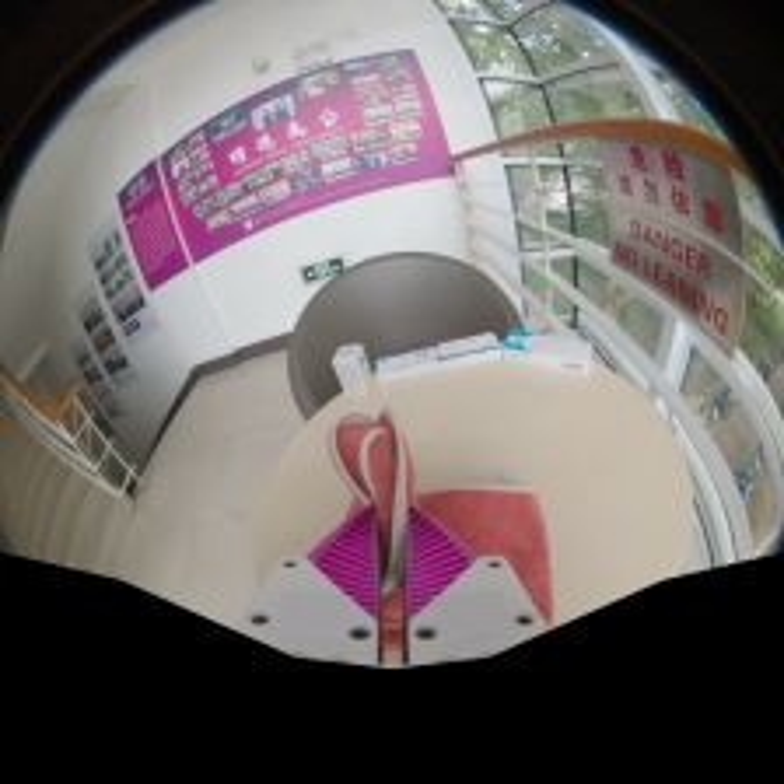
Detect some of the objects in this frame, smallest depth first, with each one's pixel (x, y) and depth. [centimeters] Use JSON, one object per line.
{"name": "small white box", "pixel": [554, 351], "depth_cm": 44.8}
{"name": "small white box", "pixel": [351, 365], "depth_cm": 49.5}
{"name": "small white box", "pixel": [484, 348], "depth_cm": 50.6}
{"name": "small white box", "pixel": [418, 362], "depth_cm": 52.5}
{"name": "gray chair", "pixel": [383, 306], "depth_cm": 109.0}
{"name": "green exit sign", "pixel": [323, 271], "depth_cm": 217.3}

